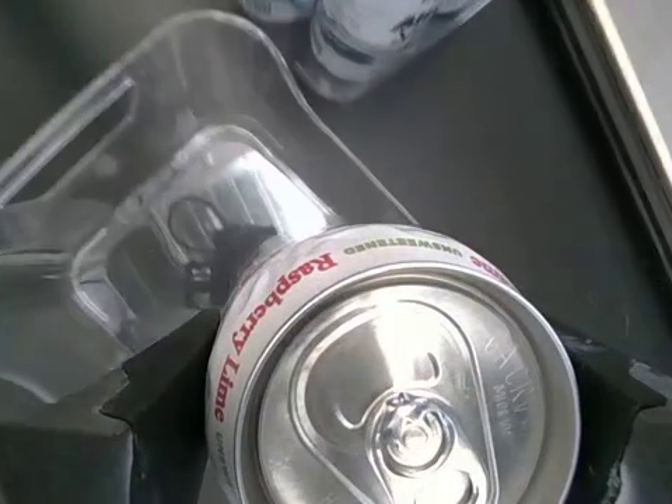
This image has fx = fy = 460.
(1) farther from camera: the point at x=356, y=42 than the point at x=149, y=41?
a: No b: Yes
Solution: a: No
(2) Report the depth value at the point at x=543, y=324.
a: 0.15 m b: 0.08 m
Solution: b: 0.08 m
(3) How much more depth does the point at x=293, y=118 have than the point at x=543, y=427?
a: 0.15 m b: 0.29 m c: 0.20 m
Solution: c: 0.20 m
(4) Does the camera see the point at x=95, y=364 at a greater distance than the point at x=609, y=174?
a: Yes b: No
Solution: b: No
